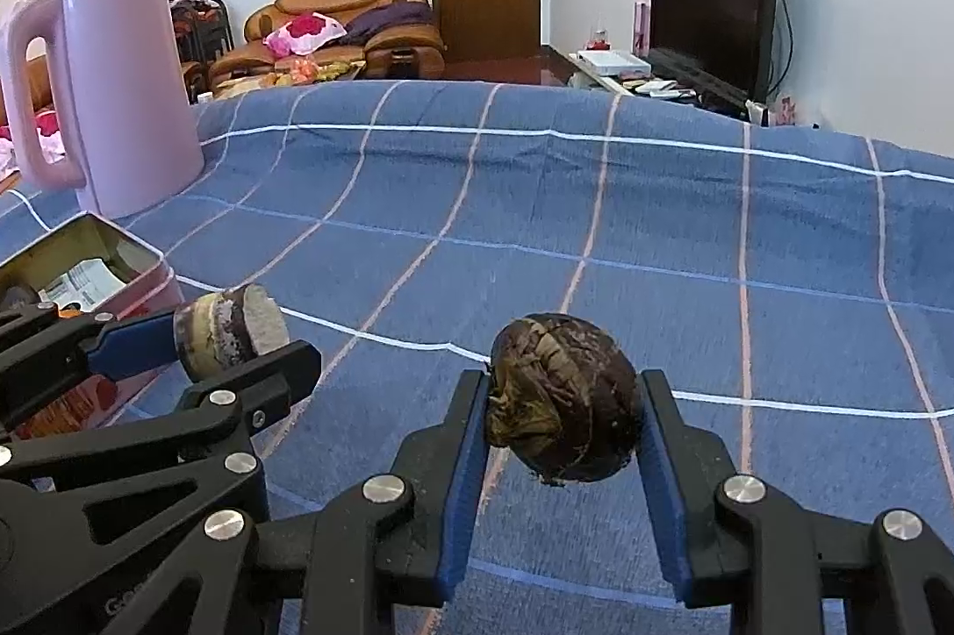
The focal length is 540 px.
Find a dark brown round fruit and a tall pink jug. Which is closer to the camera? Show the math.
Dark brown round fruit: pixel (563, 400), depth ≈ 10.2 cm
Tall pink jug: pixel (129, 162), depth ≈ 34.5 cm
Comparison: 10.2 < 34.5
Answer: dark brown round fruit
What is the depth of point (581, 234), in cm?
31.7
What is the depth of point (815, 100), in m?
1.39
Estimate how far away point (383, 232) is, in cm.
32.3
